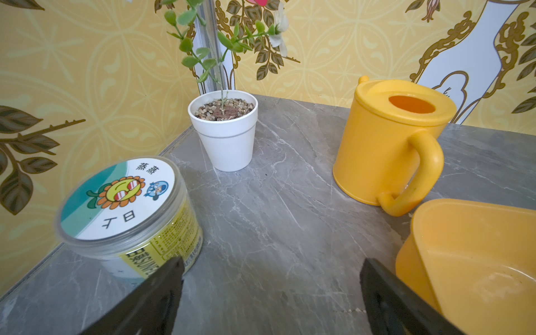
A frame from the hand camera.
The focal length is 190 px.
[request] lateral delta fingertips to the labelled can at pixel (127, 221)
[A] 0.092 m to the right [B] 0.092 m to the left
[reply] B
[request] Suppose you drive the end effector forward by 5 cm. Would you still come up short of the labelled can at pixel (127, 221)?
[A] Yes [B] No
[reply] B
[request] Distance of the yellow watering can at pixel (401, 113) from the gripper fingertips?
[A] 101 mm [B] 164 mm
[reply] B
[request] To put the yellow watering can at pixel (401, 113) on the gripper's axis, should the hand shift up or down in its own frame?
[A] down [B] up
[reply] B
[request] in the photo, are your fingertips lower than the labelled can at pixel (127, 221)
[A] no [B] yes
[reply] B
